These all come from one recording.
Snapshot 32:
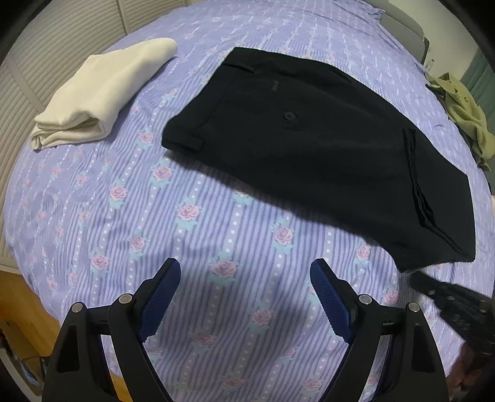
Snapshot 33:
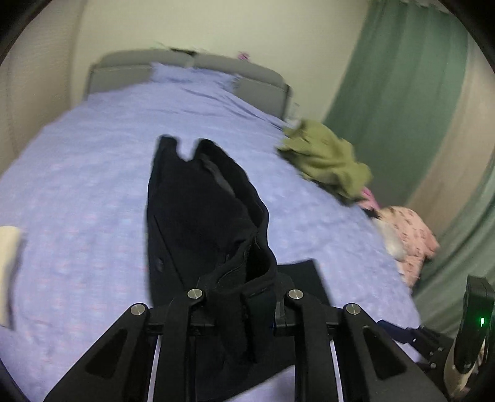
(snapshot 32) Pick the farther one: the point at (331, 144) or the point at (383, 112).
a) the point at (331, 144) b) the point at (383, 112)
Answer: b)
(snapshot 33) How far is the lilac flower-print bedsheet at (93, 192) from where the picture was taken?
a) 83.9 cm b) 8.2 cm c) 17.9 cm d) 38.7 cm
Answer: d)
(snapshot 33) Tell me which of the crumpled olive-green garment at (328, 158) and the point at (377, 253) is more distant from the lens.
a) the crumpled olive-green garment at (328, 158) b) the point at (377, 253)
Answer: a)
